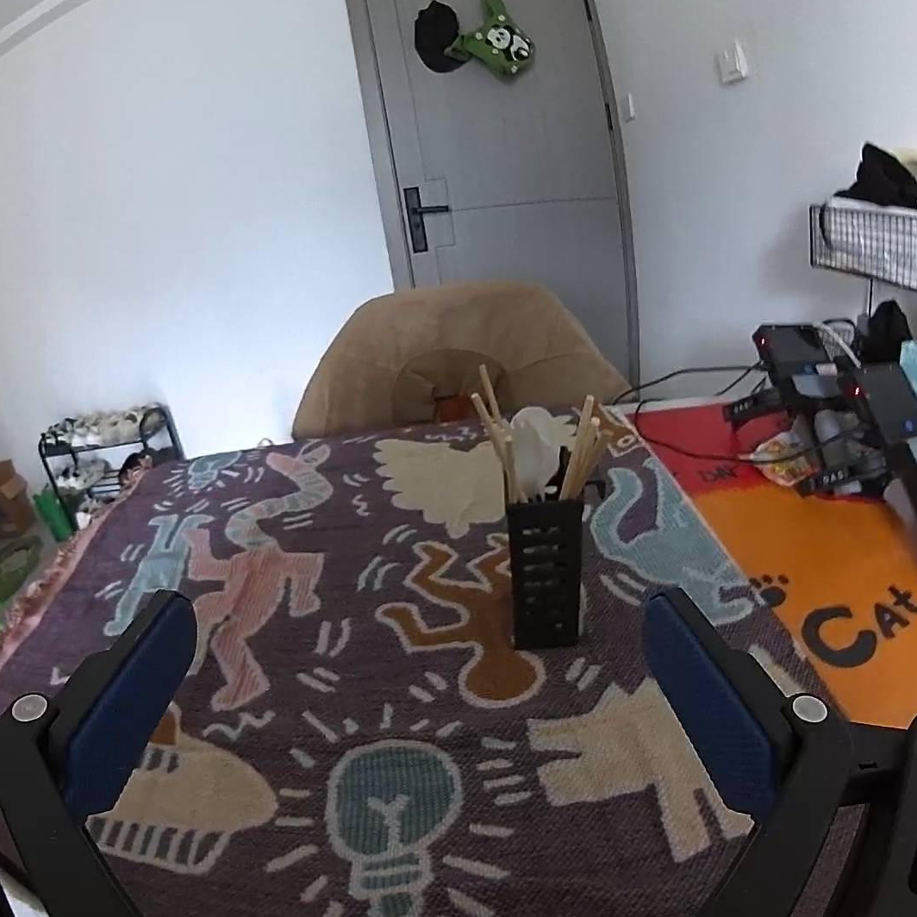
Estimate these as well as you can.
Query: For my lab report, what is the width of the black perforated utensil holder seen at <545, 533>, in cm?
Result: About 4cm.
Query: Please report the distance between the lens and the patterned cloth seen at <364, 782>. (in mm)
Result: About 268mm.
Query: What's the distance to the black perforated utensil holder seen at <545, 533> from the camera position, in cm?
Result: About 31cm.
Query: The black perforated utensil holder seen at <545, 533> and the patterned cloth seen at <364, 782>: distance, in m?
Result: About 0.19m.
